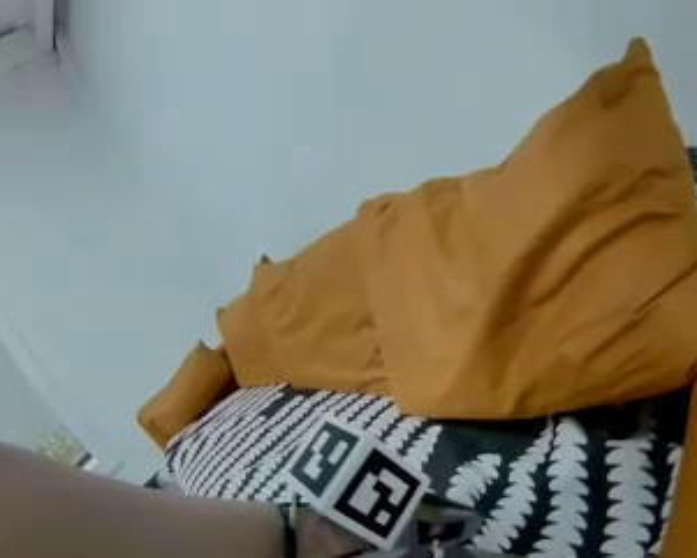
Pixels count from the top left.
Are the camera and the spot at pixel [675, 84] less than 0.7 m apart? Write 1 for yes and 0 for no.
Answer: 1
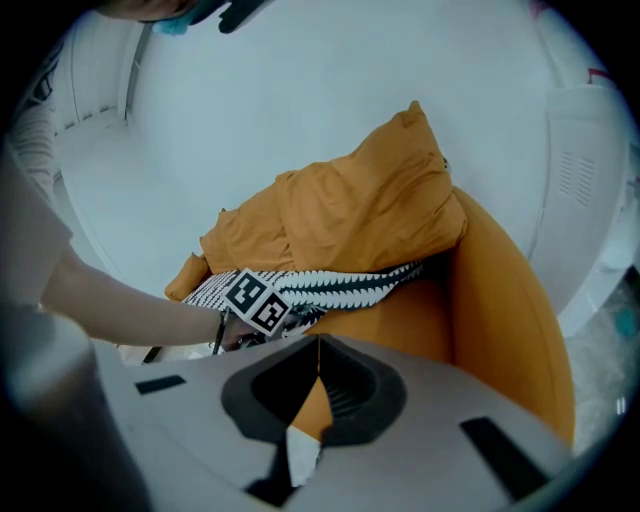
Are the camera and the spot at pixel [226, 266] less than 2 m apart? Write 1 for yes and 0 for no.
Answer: 1
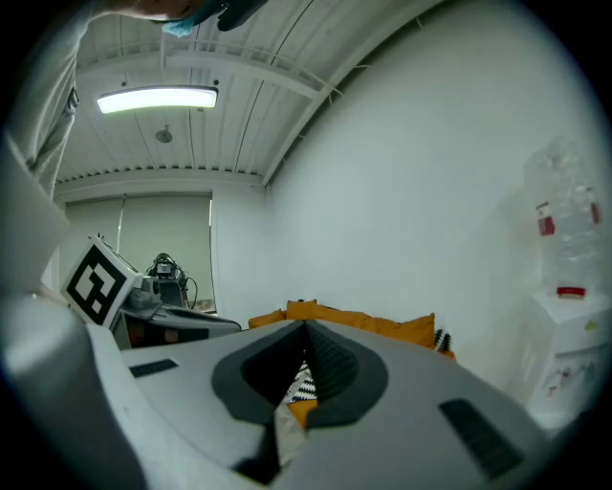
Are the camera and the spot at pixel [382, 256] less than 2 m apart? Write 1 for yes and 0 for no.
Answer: 1
